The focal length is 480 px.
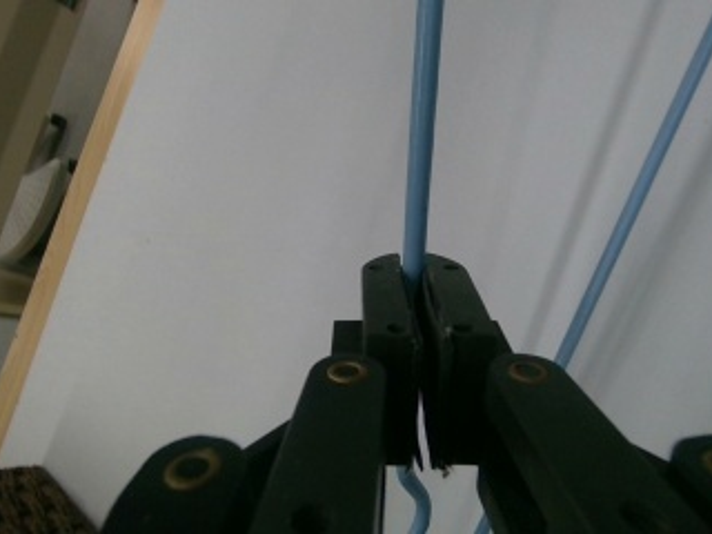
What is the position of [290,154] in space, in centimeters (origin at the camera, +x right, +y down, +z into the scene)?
(-3.6, -6.1, 26.4)

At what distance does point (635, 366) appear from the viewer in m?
0.15

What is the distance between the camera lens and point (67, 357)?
0.35 meters

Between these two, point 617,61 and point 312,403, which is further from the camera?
point 617,61

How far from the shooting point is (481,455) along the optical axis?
0.08 m

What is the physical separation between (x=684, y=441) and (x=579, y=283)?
11.7cm

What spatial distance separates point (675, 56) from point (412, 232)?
13.7 centimetres

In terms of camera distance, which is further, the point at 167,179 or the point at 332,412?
the point at 167,179

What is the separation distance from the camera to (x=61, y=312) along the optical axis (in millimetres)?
368

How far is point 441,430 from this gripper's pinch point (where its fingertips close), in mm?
38

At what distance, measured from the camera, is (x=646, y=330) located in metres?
0.15

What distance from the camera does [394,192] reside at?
22.0cm

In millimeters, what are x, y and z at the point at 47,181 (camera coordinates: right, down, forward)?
(-1023, -285, 1603)

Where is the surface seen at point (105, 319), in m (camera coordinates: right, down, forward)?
(-0.171, 0.036, 0.331)

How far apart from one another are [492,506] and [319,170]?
20.2cm

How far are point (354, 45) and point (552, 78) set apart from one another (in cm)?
11.1

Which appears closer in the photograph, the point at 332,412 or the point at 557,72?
the point at 332,412

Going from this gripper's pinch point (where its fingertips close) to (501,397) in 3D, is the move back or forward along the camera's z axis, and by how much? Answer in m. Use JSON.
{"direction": "back", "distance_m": 0.047}

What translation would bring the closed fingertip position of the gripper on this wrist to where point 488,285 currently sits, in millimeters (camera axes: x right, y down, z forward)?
(40, 0, 72)

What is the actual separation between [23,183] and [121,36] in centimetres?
63.9

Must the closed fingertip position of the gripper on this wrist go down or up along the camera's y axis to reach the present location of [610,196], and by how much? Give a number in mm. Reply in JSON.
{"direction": "up", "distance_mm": 32}

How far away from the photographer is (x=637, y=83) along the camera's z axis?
0.17 meters

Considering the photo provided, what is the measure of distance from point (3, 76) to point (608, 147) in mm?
1424

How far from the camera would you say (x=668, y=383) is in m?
0.15

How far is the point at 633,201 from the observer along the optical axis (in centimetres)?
16.4

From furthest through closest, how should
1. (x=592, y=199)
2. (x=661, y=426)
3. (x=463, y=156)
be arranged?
(x=463, y=156) > (x=592, y=199) > (x=661, y=426)

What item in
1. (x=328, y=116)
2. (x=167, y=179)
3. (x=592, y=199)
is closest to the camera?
(x=592, y=199)
